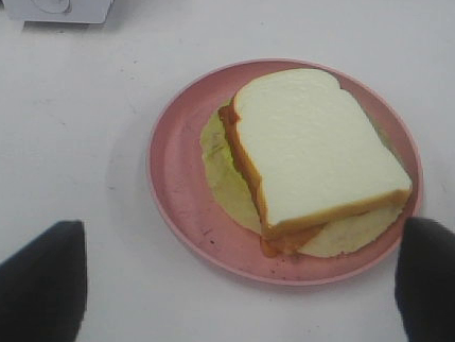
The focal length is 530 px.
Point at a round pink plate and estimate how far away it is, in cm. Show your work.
Pixel: (190, 209)
Endpoints: (149, 172), (421, 172)
Apparent span = 421 - 149 = 272 px
Actual span ~ 20.3 cm
Depth = focal length * actual span / apparent span = 530 * 20.3 / 272 = 39.6 cm
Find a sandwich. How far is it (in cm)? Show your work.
Pixel: (302, 171)
Endpoints: (242, 87), (355, 250)
Apparent span = sqrt((355 - 242)**2 + (250 - 87)**2) = 198 px
Actual span ~ 14.8 cm
Depth = focal length * actual span / apparent span = 530 * 14.8 / 198 = 39.6 cm
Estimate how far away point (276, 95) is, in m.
0.413
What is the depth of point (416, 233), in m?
0.110
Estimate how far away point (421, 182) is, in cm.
38.6
